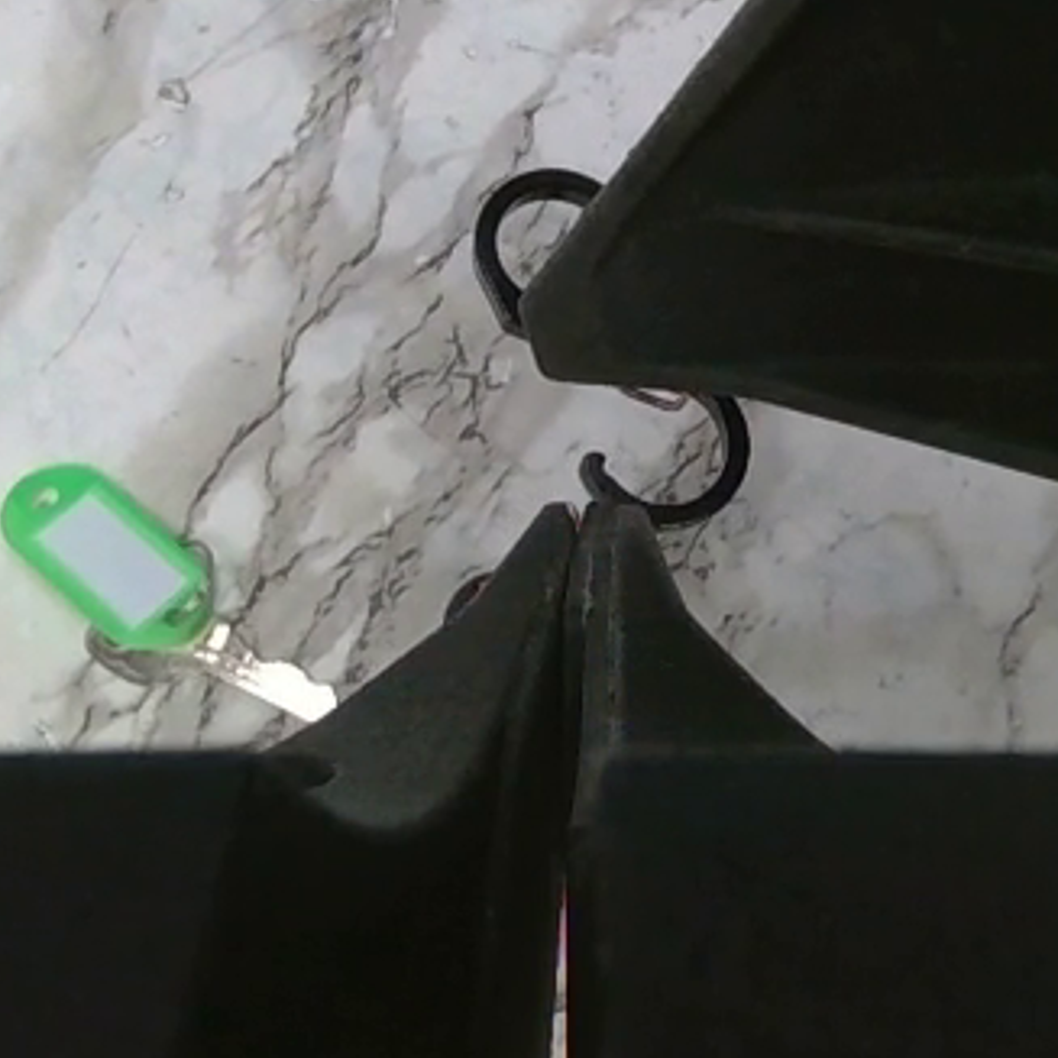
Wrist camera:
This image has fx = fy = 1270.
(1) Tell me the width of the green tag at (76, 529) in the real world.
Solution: 22 millimeters
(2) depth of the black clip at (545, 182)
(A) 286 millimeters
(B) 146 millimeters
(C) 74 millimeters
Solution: A
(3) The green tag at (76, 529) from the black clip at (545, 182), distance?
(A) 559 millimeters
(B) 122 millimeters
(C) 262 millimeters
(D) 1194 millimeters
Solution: B
